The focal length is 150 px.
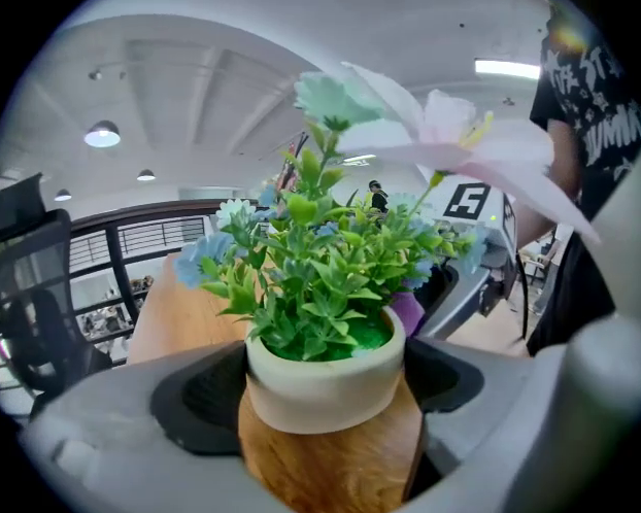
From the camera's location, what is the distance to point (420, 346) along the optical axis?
73 millimetres

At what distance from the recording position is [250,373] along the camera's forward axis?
7.4cm

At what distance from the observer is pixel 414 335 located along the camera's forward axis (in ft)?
0.362

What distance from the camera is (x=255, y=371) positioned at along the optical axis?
7.2 centimetres

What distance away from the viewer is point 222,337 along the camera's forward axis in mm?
167

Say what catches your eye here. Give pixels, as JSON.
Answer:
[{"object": "potted plant", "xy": [324, 382]}]

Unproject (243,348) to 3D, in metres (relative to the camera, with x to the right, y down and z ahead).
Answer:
(-0.047, 0.056, 0.080)

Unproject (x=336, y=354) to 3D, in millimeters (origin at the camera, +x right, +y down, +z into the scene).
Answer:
(9, 58, 82)

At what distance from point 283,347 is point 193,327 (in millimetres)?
189

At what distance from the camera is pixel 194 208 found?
0.612m

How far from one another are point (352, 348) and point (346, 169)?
6.262m

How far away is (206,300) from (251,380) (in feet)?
0.783

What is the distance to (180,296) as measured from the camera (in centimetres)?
24.3

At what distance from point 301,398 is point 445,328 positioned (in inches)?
4.66

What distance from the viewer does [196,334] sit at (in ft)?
0.533
